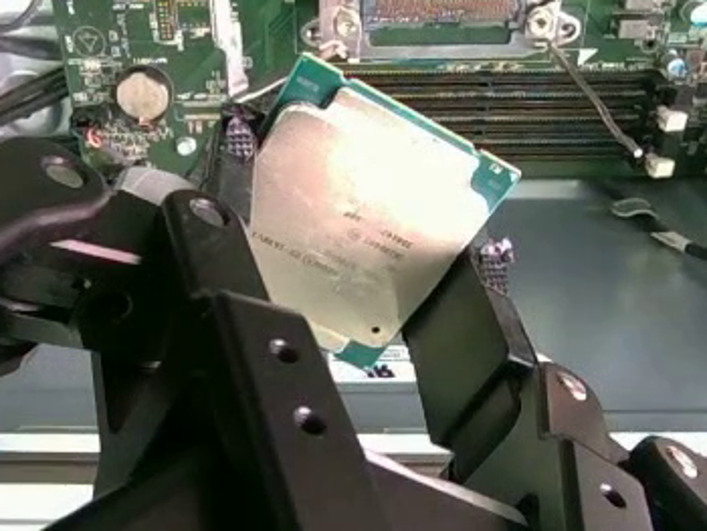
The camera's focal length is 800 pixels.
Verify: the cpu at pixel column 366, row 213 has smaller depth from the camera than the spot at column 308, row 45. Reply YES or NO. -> YES.
